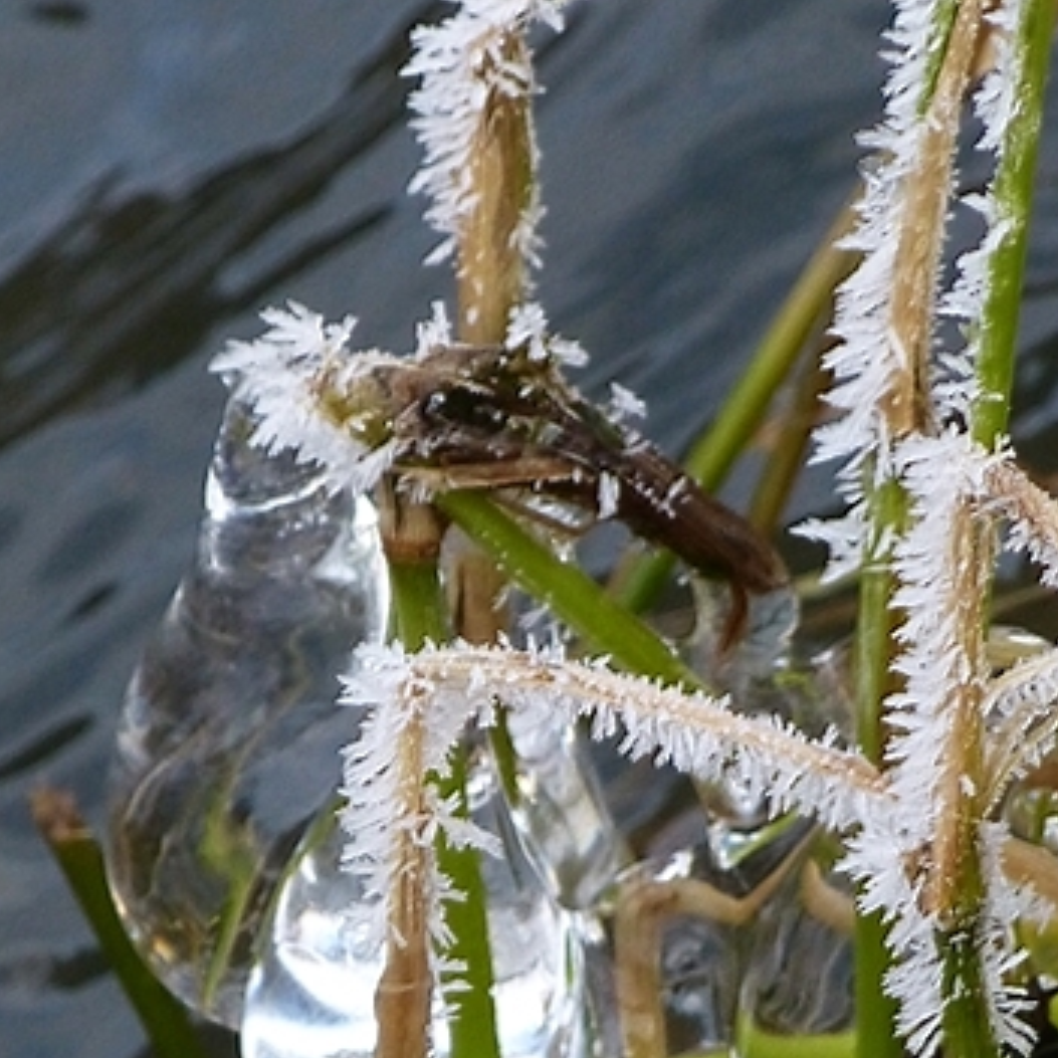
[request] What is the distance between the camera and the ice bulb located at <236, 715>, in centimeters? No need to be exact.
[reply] 36 cm.
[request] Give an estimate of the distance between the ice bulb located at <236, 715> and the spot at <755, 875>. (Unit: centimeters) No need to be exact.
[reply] 4 cm.
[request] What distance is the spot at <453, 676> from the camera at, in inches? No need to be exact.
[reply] 11 in.
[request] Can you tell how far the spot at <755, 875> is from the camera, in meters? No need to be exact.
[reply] 0.34 m.
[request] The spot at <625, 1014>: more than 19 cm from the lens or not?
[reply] Yes.
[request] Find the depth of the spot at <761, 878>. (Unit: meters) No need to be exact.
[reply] 0.34 m.
